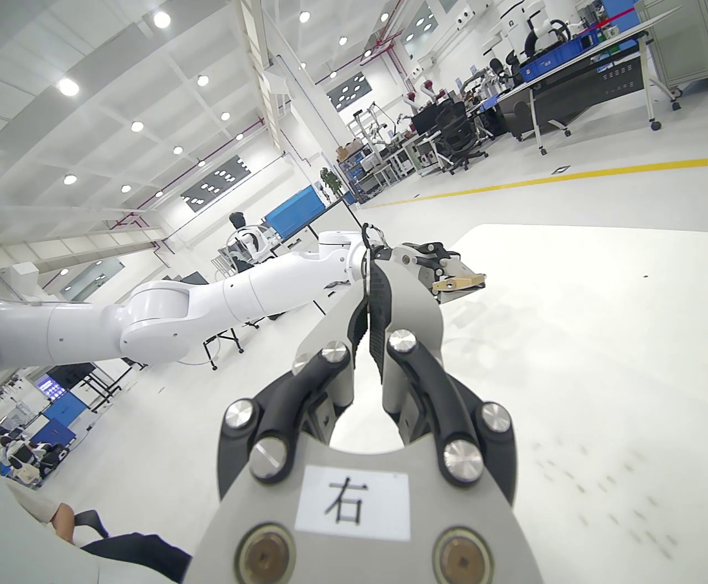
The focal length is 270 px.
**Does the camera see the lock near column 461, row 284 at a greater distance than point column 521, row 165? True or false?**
False

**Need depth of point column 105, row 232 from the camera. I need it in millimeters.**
Roughly 5493mm from the viewpoint.

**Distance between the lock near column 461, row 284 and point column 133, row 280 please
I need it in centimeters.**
About 783.7cm apart.

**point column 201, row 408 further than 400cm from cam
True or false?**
False

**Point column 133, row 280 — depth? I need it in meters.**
5.897m, roughly.

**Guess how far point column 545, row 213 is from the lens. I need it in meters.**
The camera is 1.931m from point column 545, row 213.

